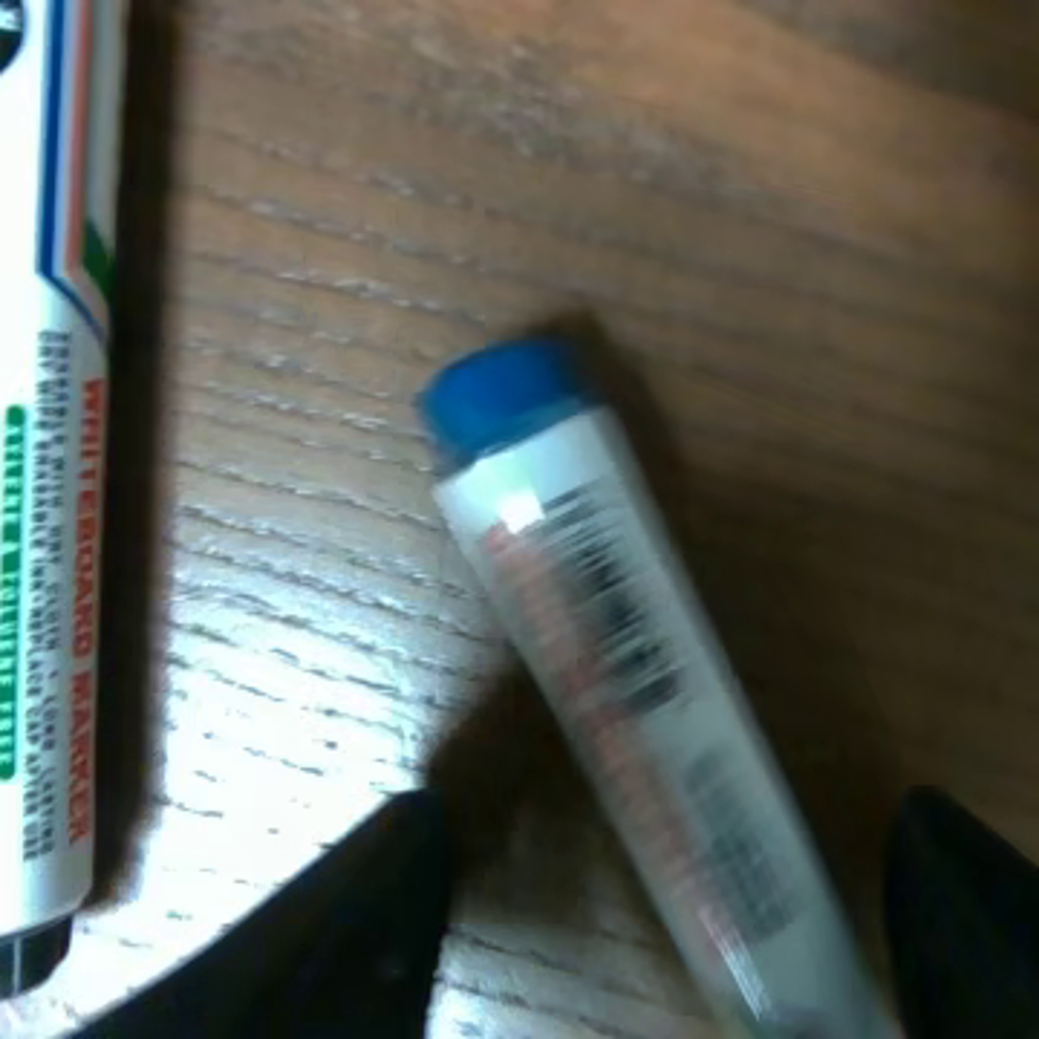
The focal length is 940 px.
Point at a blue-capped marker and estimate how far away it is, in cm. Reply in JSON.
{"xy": [544, 500], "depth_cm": 7.9}
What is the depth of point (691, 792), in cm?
8.2
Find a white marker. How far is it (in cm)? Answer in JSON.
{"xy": [18, 90], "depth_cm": 7.8}
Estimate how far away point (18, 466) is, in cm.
8.1
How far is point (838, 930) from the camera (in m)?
0.09
